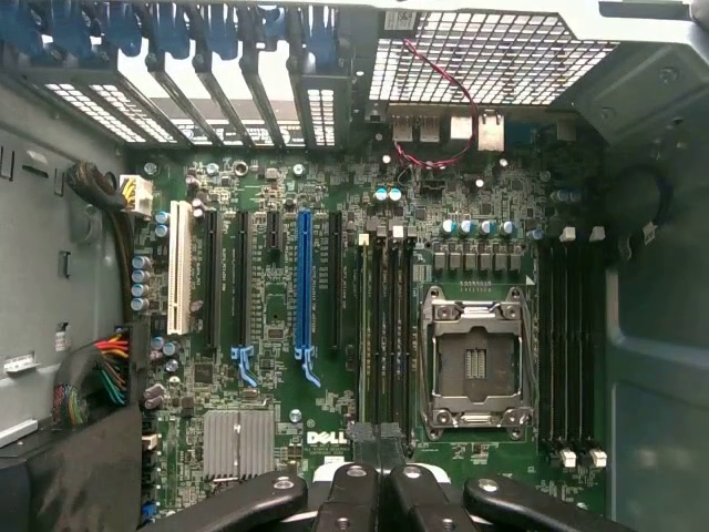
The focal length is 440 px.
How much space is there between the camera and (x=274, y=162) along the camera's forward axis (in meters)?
0.301

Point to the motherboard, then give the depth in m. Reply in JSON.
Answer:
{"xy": [332, 366], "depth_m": 0.297}

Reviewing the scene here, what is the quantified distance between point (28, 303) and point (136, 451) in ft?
0.364

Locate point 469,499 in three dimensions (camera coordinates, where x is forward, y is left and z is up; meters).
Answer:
(0.088, -0.023, -0.046)

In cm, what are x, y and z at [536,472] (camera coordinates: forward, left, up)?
(29.9, -12.7, -14.0)

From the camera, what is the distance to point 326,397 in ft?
0.971

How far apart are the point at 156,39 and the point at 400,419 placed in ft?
0.835

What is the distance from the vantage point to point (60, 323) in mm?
233

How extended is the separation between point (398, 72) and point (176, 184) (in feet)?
0.546

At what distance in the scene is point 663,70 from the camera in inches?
7.68

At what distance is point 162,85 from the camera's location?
207mm

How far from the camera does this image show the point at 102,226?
270mm

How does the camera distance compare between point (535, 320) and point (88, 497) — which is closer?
point (88, 497)

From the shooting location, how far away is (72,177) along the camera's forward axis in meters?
0.232

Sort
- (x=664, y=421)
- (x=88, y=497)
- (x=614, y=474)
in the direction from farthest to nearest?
(x=614, y=474) → (x=664, y=421) → (x=88, y=497)

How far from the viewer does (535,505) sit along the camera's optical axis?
0.082 meters

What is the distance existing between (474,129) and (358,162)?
80 mm

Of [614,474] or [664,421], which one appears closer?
[664,421]
